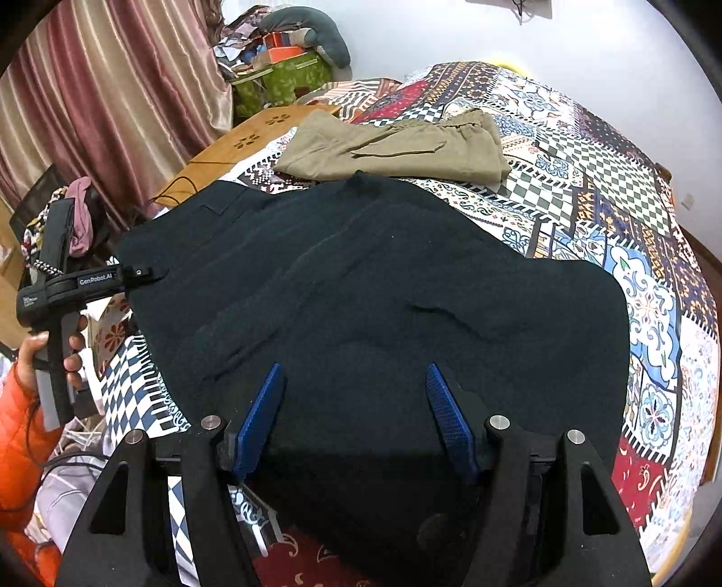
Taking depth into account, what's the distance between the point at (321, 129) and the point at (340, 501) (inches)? 18.6 inches
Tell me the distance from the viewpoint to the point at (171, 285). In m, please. 0.204 meters
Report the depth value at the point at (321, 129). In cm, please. 39.3 centimeters
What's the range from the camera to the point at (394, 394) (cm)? 11.5 centimeters
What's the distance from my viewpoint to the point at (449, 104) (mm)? 401 millimeters
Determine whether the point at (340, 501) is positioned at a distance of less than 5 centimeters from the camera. no
